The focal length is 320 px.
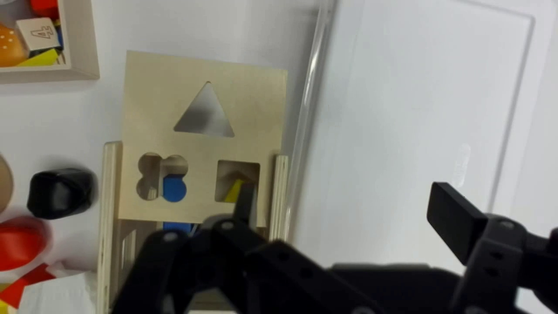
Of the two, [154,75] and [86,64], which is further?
[86,64]

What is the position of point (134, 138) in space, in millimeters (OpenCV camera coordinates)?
(-116, -16, 250)

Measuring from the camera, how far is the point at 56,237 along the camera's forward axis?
0.374 meters

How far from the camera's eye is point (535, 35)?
0.298m

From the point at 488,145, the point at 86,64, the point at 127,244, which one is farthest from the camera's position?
the point at 86,64

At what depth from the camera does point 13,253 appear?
1.089ft

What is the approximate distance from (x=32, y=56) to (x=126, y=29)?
0.097 m

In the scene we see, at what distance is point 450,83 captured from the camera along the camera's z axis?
295 mm

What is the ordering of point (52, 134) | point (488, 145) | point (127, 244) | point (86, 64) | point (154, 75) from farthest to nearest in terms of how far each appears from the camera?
point (52, 134) > point (86, 64) > point (488, 145) > point (127, 244) > point (154, 75)

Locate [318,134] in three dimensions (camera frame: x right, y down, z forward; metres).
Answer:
(0.033, -0.021, 0.283)

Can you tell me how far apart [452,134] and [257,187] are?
188 millimetres

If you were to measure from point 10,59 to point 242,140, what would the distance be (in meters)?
0.278

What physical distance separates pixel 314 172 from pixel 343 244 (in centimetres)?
7.2

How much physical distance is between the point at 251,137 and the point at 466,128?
7.96 inches

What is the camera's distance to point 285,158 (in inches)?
10.25

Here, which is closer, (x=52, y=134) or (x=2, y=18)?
(x=2, y=18)

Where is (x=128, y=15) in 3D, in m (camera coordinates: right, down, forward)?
(-0.174, -0.162, 0.364)

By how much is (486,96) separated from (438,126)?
0.177 feet

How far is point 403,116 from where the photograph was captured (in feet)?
0.961

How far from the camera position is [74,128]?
0.367 m

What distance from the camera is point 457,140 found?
301 millimetres

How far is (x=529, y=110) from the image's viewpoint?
305 mm

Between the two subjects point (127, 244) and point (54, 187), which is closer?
point (127, 244)
